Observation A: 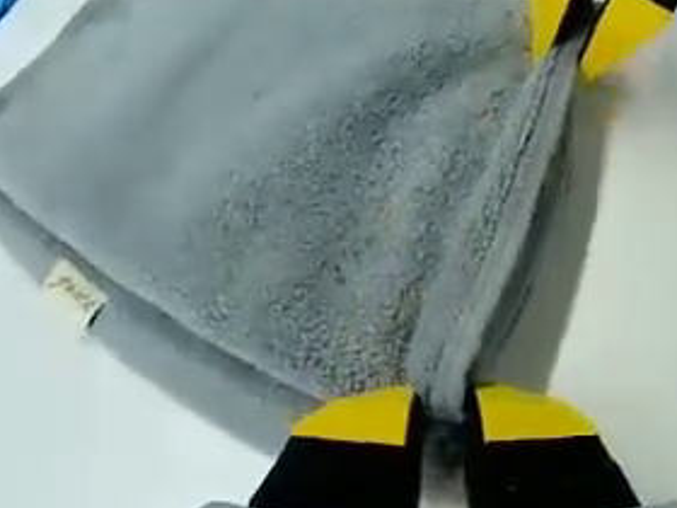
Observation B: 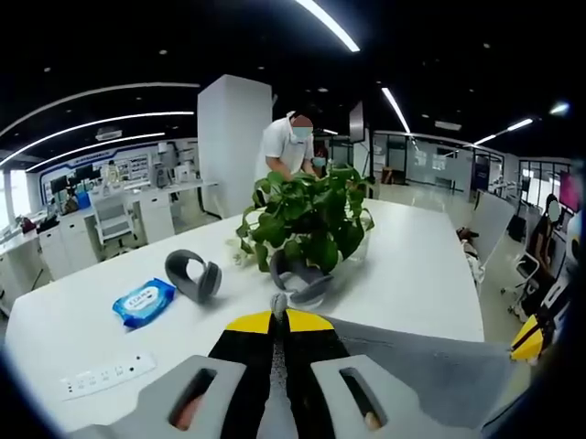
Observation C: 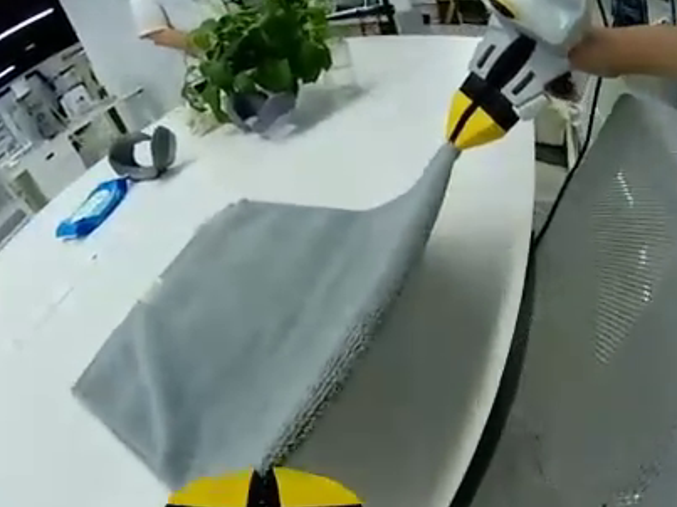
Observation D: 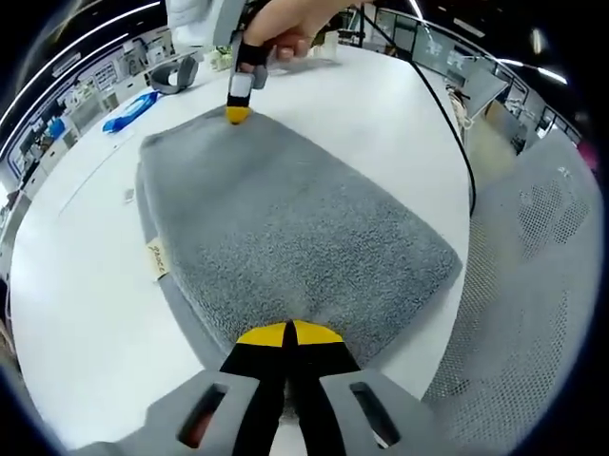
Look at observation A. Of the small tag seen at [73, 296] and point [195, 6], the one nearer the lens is the small tag seen at [73, 296].
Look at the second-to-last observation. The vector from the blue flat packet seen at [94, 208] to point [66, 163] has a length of 223.1 centimetres.
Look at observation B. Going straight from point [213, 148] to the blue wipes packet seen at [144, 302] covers 315.0 centimetres.
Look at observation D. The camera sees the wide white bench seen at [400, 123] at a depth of 27.1 centimetres.
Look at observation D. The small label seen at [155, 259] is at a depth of 14.2 centimetres.
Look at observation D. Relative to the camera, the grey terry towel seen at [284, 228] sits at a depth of 14.8 centimetres.
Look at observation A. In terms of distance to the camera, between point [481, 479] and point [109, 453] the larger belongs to point [109, 453].
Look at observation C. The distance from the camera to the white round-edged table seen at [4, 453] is 22.8 centimetres.
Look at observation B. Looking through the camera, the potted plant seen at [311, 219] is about 44.2 centimetres away.
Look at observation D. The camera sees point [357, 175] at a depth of 17.9 centimetres.
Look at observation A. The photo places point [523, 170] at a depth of 14.1 centimetres.
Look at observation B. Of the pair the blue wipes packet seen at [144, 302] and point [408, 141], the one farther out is point [408, 141].
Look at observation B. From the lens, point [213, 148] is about 299.8 centimetres away.
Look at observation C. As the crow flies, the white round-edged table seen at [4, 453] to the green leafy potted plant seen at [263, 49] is 81.5 centimetres.
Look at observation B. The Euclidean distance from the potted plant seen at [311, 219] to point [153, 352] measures 46.0 centimetres.
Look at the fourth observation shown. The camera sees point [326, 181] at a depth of 17.4 centimetres.
